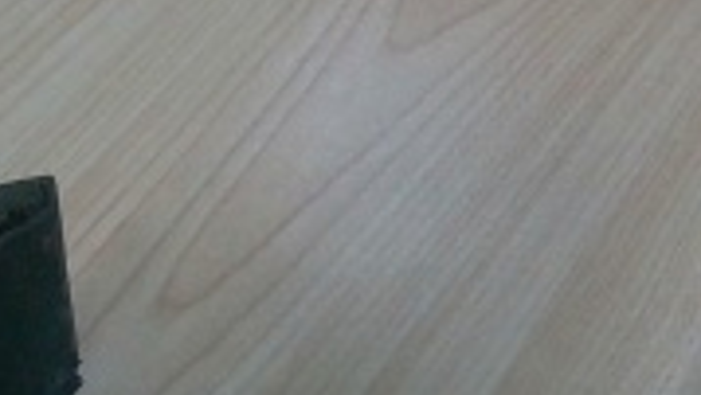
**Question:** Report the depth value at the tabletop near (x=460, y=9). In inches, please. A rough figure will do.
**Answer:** 6 in.

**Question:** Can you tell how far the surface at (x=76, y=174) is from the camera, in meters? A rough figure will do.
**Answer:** 0.14 m.

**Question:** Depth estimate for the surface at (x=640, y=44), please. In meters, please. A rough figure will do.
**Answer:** 0.14 m.

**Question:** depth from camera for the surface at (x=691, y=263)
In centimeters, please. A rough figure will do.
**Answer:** 12 cm.

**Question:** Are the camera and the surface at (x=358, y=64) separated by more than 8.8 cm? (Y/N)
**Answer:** Y.

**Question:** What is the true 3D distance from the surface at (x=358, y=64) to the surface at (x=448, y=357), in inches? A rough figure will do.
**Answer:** 2 in.

